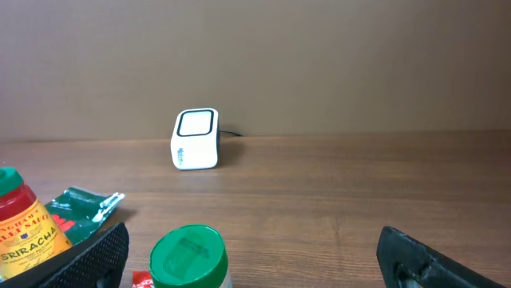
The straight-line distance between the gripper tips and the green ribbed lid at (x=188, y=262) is one hundred forty-five millimetres.
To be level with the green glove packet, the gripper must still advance two hundred forty-nine millimetres.
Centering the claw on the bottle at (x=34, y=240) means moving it two hundred six millimetres to the left and one hundred twelve millimetres down.
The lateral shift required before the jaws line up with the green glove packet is two hundred seventy-one millimetres to the left.
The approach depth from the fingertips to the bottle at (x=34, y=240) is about one hundred eight millimetres.
